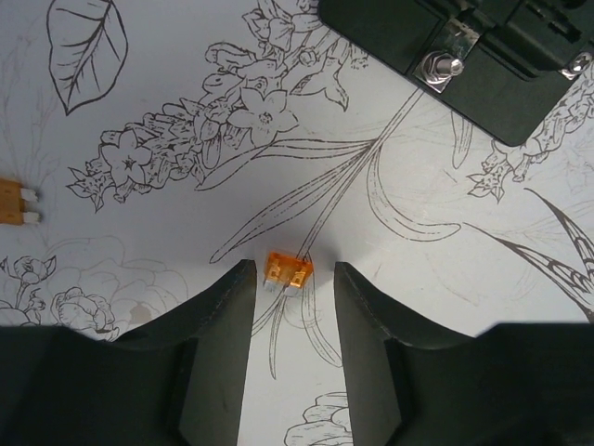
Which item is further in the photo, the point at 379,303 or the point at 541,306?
the point at 541,306

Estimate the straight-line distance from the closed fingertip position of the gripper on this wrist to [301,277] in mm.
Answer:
10

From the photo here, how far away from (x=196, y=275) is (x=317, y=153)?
0.243ft

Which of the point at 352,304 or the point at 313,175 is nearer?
the point at 352,304

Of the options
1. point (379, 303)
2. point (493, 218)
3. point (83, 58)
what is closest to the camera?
point (379, 303)

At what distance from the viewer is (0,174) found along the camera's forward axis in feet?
0.453

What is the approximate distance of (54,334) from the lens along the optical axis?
0.118 ft

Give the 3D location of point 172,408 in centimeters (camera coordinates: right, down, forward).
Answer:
(-2.2, 3.2, 6.2)

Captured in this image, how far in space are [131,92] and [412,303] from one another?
14.2 centimetres

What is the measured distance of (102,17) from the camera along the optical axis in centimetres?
11.6

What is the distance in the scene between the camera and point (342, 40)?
0.119m

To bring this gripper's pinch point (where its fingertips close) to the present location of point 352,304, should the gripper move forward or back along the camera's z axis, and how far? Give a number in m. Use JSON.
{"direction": "back", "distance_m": 0.050}

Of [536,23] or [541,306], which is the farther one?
[541,306]

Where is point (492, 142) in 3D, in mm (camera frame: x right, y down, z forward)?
(72, -30, 133)

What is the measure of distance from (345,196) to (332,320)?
6.1 cm

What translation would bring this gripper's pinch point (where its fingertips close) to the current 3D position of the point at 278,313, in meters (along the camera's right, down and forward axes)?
(-0.002, 0.023, 0.017)

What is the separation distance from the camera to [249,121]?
0.130m

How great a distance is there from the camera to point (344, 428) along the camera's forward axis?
200 mm

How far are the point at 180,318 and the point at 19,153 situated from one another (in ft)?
0.335

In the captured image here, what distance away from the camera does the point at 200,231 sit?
14.9 centimetres

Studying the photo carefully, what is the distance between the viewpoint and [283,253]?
0.501 ft

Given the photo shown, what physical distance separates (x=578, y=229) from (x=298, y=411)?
15.8 centimetres

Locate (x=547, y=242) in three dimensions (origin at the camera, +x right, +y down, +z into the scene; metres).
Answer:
(0.105, 0.008, 0.151)

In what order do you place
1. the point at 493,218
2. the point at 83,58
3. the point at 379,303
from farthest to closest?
the point at 493,218, the point at 83,58, the point at 379,303

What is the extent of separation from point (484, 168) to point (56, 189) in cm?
16.5

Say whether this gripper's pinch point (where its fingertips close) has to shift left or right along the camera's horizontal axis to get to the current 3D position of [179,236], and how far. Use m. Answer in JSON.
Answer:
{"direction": "left", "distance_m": 0.042}

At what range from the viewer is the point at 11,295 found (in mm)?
162
